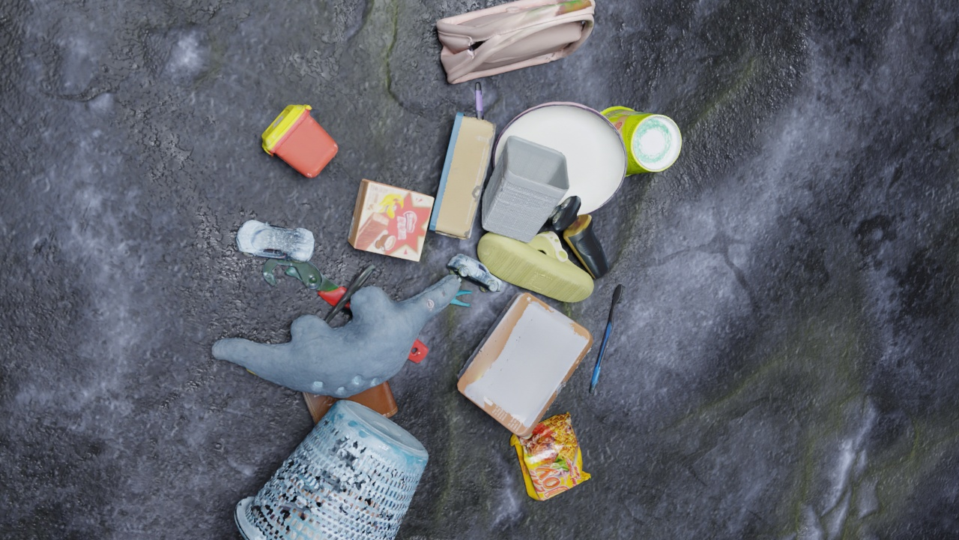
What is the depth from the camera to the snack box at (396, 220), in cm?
96.5
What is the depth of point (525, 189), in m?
0.92
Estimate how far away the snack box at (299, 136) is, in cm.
91.0
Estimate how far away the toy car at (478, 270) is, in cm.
103.4
